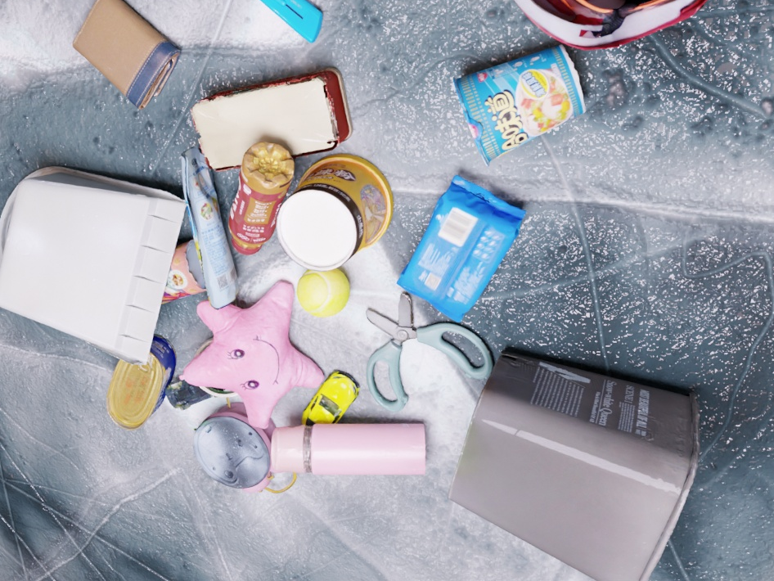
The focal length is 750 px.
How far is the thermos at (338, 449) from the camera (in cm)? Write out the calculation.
Opposite edges: (270, 448), (426, 448)
Actual size across the line of sight: about 20.4 cm
Size in pixels = 426 - 270 = 156 px
Depth = focal length * actual size / size in pixels = 750 * 20.4 / 156 = 98.1 cm
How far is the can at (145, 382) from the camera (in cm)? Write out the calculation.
Opposite edges: (159, 335), (121, 427)
Actual size across the line of sight: about 14.3 cm
Size in pixels = sqrt((159 - 121)^2 + (427 - 335)^2) = 100 px
Depth = focal length * actual size / size in pixels = 750 * 14.3 / 100 = 107.2 cm
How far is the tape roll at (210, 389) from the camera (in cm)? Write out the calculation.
Opposite edges: (205, 340), (229, 397)
Actual size across the line of sight: about 8.5 cm
Size in pixels = sqrt((229 - 205)^2 + (397 - 340)^2) = 62 px
Depth = focal length * actual size / size in pixels = 750 * 8.5 / 62 = 102.8 cm
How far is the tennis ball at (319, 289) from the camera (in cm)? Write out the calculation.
Opposite edges: (296, 292), (350, 292)
Actual size across the line of sight: about 6.6 cm
Size in pixels = 350 - 296 = 54 px
Depth = focal length * actual size / size in pixels = 750 * 6.6 / 54 = 91.7 cm
